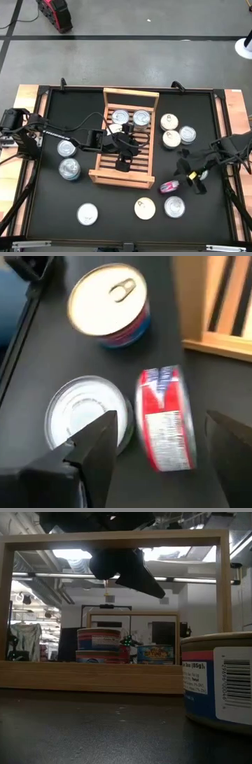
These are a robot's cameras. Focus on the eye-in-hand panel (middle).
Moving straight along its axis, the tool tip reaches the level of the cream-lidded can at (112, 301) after six inches.
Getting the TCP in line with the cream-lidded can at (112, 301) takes one inch left and two inches up.
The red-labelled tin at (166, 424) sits six inches from the camera.
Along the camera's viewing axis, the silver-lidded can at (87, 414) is nine inches out.
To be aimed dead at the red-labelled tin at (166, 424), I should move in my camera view down.
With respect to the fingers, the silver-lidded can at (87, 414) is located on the left.
